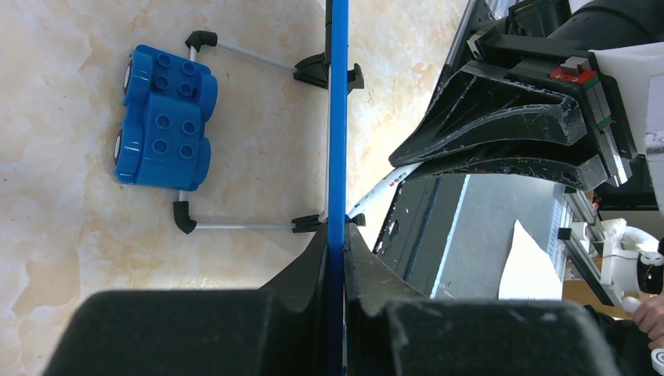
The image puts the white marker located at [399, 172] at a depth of 24.3 centimeters.
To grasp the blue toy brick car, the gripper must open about 4.9 centimeters.
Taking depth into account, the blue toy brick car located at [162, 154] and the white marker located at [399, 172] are 15.8 centimeters apart.
